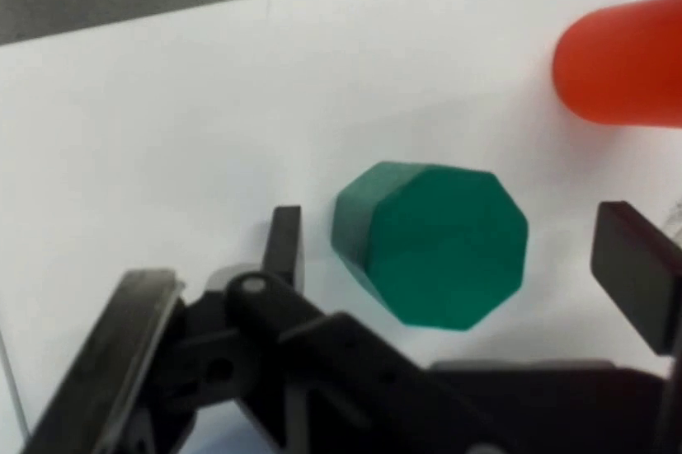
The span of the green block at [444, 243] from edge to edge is 5.2 cm.
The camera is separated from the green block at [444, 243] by 14.8 cm.
